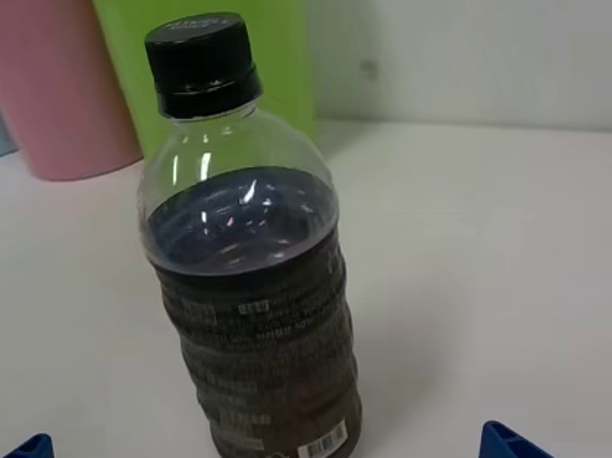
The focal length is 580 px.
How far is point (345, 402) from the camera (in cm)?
23.1
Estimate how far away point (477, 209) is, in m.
0.393
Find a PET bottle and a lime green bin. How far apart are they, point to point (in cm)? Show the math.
PET bottle: at (251, 278), depth ~ 17.8 cm
Lime green bin: at (198, 0), depth ~ 36.8 cm
Gap in the image plane ~ 18.3 cm
Depth gap = 36.8 - 17.8 = 19.0 cm
Total distance = sqrt(gap in the image plane**2 + depth gap**2) = sqrt(18.3**2 + 19.0**2) = 26.4 cm
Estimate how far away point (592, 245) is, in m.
0.342
